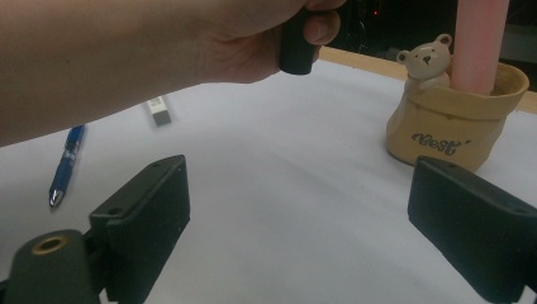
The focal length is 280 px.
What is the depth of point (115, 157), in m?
0.29
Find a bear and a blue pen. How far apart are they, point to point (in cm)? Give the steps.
Bear: at (426, 61), depth ≈ 18.9 cm
Blue pen: at (58, 186), depth ≈ 25.2 cm
Offset in the image plane ≈ 31.7 cm
Depth offset = 25.2 - 18.9 = 6.3 cm
Distance = √(offset in the image plane² + depth offset²) = √(31.7² + 6.3²) = 32.3 cm
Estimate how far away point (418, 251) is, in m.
0.18
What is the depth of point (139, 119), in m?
0.35
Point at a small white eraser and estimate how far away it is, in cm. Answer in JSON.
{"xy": [155, 110], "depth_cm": 32.2}
